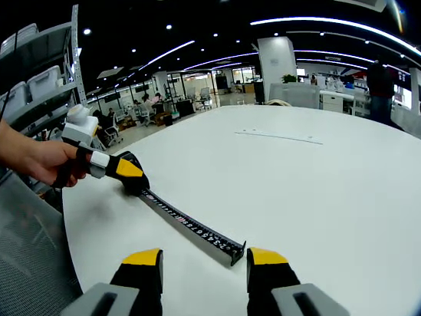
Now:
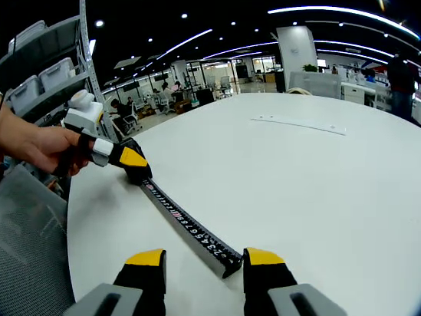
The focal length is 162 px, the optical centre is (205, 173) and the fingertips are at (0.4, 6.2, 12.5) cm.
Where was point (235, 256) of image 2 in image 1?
[238, 247]
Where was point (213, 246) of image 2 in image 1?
[218, 241]
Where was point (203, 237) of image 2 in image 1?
[208, 235]
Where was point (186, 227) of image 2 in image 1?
[192, 229]
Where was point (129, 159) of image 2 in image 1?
[126, 170]
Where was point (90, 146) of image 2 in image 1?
[87, 158]
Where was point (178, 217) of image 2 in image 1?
[183, 221]
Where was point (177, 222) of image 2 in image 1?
[183, 226]
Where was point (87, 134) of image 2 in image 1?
[84, 147]
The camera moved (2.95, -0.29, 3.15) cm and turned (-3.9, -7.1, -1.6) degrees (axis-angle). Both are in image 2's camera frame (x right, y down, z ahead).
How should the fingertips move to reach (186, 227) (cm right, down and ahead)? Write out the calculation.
In image 1: (192, 229)
Lens distortion: small
Without the rotation = (192, 229) rotated by (3.9, 7.1, 1.6) degrees = (211, 217)
Parallax in x = 211 - 186 = 25 px
Pixels from centre = 211 - 205 = 6 px
Depth = (focal length * move right - pixels from centre * move ahead) / parallax = (162 * 2.95 - 6 * 3.15) / 25 = (477.9 - 18.9) / 25 = 459 / 25 = 18.4 cm
Right of the camera ≈ -2.3 cm
Down from the camera ≈ 6.3 cm
From the fingertips = (right, down, depth) - fingertips = (-2.3, 6.3, 18.4) - (0.4, 6.2, 12.5) = (-2.7, 0.1, 5.9) cm
Between the fingers? no
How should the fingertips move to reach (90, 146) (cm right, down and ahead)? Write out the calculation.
In image 1: (87, 158)
Lens distortion: too large to triangulate
Depth by eye ≈ 22.2 cm
Right of the camera ≈ -19.7 cm
Down from the camera ≈ -4.7 cm
From the fingertips = (right, down, depth) - fingertips = (-19.7, -4.7, 22.2) - (0.4, 6.2, 12.5) = (-20.1, -10.9, 9.7) cm
Between the fingers? no
